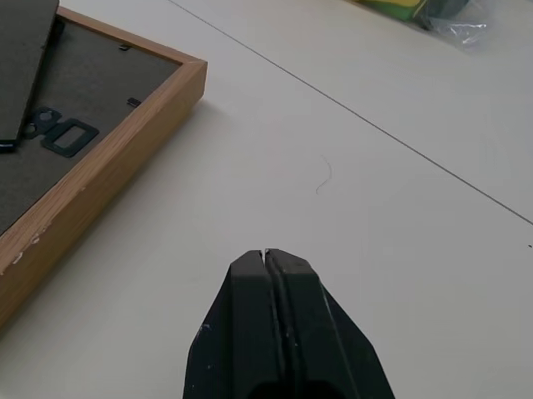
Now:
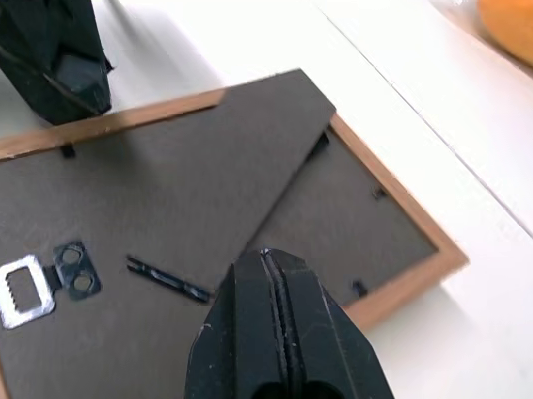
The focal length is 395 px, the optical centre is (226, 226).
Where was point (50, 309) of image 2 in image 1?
out of view
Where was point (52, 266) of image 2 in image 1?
out of view
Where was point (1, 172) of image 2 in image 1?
out of view
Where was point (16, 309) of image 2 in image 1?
out of view
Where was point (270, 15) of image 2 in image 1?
out of view
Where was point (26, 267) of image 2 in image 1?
out of view
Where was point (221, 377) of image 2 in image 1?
on the gripper
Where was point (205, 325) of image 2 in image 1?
on the gripper
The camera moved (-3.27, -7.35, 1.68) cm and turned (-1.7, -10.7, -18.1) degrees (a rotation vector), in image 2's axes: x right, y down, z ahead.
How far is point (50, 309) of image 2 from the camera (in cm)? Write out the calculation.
Same point in image 1: out of view, so can't triangulate
Estimated depth ~ 10.8 cm
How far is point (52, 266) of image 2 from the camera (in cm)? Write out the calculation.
Same point in image 1: out of view, so can't triangulate
Estimated depth ~ 11.5 cm
